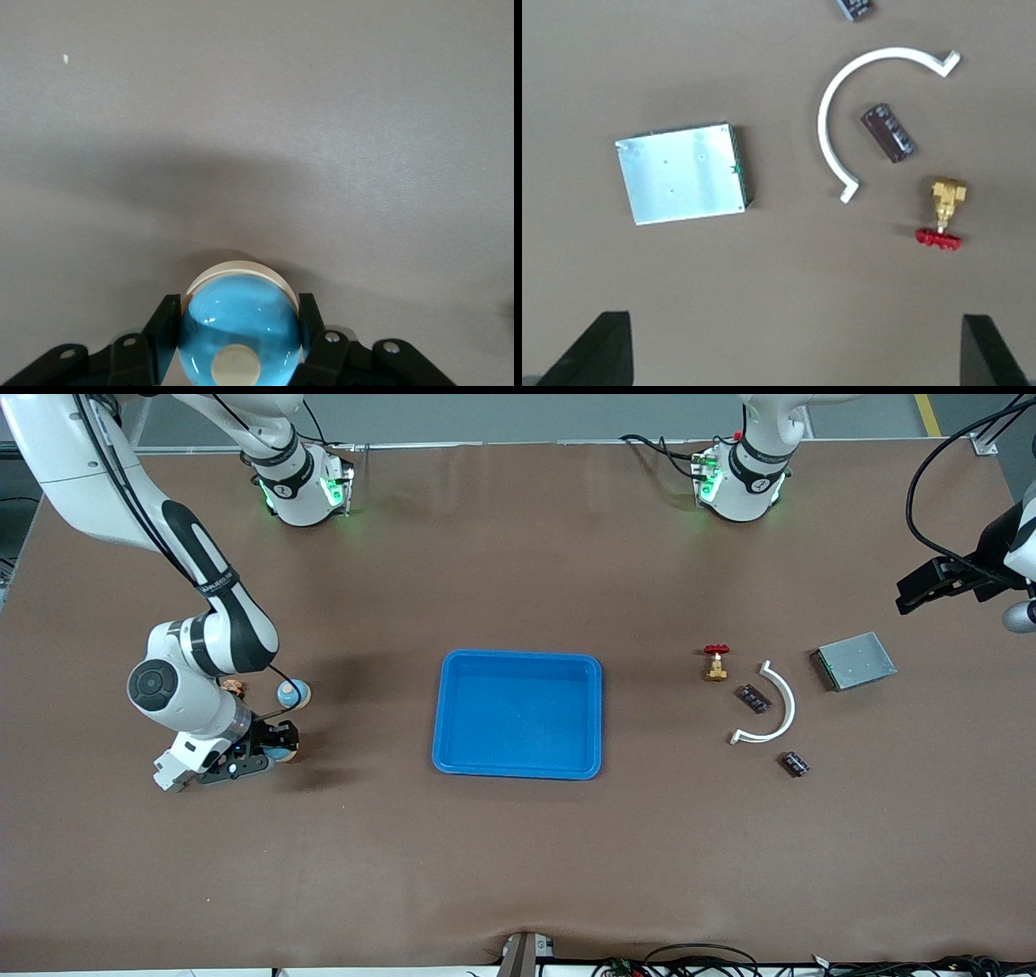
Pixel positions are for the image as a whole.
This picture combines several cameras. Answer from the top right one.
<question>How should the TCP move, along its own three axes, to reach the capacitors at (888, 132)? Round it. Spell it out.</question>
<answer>right: seven centimetres, up: three centimetres, forward: forty-three centimetres</answer>
